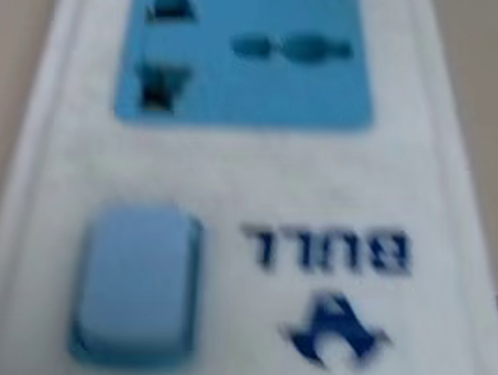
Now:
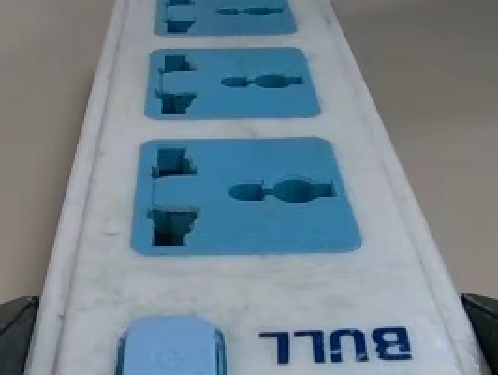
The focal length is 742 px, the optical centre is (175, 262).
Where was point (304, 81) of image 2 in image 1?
moved
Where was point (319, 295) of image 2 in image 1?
moved
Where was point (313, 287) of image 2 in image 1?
moved
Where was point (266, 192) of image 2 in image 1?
moved
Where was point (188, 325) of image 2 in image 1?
moved
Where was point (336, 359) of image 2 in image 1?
moved
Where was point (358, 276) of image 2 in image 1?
moved
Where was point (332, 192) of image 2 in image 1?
moved
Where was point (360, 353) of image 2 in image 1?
moved
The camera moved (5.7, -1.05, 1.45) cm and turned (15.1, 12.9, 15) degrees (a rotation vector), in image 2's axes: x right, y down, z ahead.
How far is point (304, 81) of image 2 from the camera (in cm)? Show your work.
In image 1: it moved, so can't triangulate
Depth by eye ≈ 15.4 cm
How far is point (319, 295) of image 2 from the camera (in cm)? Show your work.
In image 1: it moved, so can't triangulate
Depth by eye ≈ 9.7 cm
